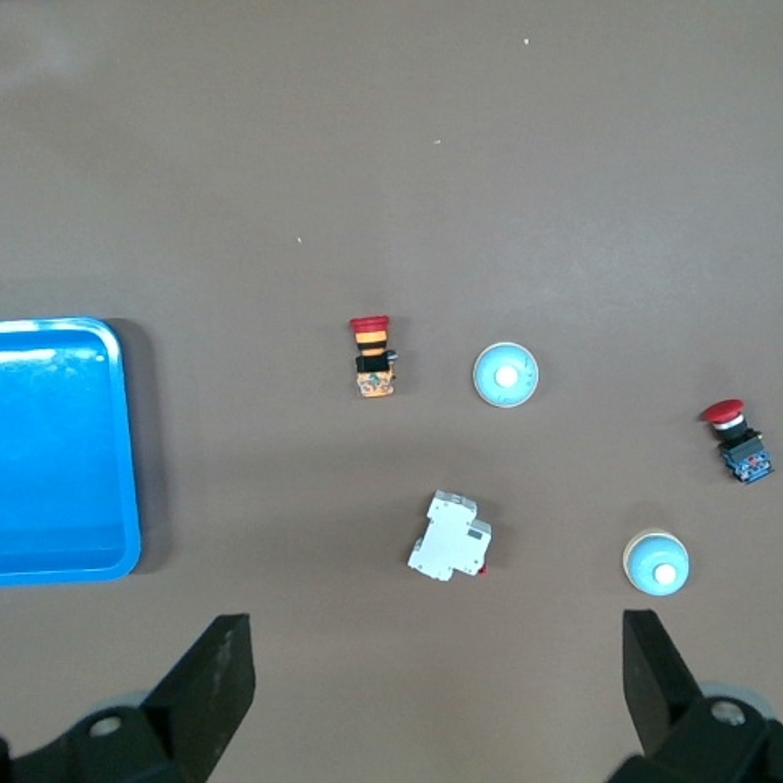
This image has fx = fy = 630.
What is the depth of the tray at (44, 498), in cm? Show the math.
True span ≈ 26.5 cm
Opposite edges: (34, 319), (48, 583)
Span in the image = √((48 − 34)² + (583 − 319)²) = 264 px
Distance = focal length × true span ÷ span in the image = 630 × 26.5 ÷ 264 = 63.2 cm
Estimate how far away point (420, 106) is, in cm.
61.4
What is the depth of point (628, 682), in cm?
14.2
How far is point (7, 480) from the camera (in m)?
0.650
